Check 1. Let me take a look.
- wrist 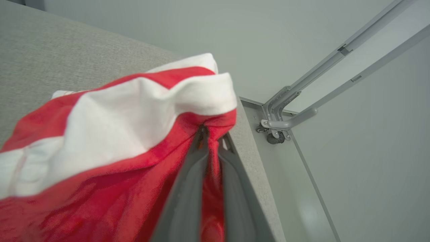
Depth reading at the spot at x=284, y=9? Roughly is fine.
The depth is 0.52 metres.
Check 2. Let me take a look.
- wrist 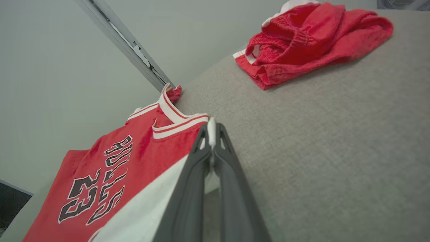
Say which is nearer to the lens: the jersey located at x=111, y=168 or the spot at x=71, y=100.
The jersey located at x=111, y=168 is nearer.
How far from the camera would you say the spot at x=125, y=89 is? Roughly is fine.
Depth: 0.69 metres.
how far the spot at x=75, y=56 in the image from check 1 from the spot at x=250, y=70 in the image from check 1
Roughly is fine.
Looks like 0.62 metres.
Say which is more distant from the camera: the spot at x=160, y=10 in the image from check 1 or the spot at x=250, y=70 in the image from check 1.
The spot at x=250, y=70 in the image from check 1.
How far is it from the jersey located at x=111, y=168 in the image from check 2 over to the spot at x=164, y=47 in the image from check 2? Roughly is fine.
Around 0.51 metres.
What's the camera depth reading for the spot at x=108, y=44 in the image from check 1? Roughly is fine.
About 0.22 metres.
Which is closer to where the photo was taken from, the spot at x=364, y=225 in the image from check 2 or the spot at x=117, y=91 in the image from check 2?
I'd say the spot at x=364, y=225 in the image from check 2.
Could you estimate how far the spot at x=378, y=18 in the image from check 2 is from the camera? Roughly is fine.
0.17 metres.
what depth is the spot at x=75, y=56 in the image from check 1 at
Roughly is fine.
Roughly 0.18 metres from the viewpoint.
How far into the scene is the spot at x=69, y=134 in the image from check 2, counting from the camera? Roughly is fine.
Estimated at 0.74 metres.
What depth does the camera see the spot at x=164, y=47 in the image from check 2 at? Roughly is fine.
It's 0.64 metres away.
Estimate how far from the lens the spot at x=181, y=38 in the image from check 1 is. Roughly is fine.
Around 0.54 metres.
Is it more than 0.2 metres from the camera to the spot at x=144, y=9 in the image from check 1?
Yes
